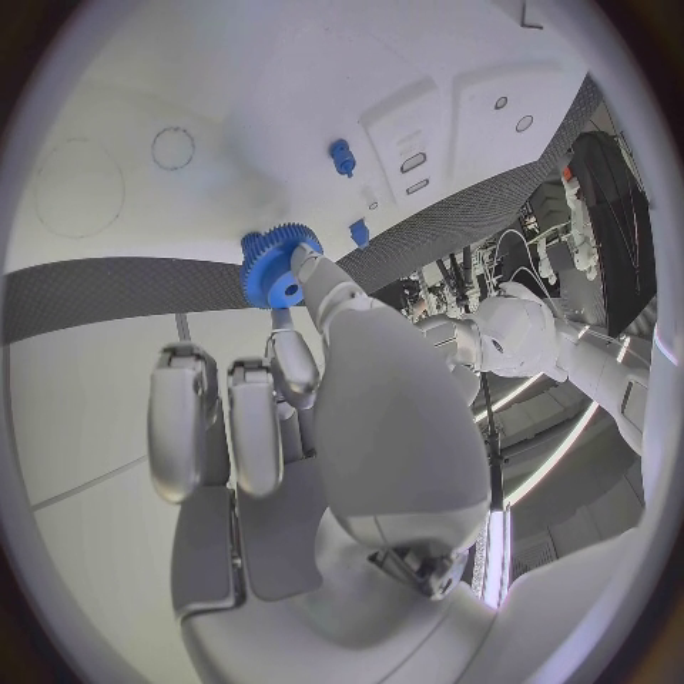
**Could you estimate how far point <204, 294> is from the camera? Roughly is fine.**
22 centimeters

**If I'm looking through this camera, how far away is point <305, 163>? Roughly is fine.**
11 centimeters

**Point <200, 161> — depth? Roughly is fine.**
7 centimeters

**What's the camera's distance to point <211, 265>? Roughly is fine.**
17 centimeters

**Roughly how far is point <403, 181> from point <305, 163> in the actual scene? Roughly is fine.**
10 centimeters

**What's the camera depth reading for point <403, 181>? Roughly is fine.**
15 centimeters

**How far does the camera sit from point <449, 207>? Roughly is fine.**
23 centimeters

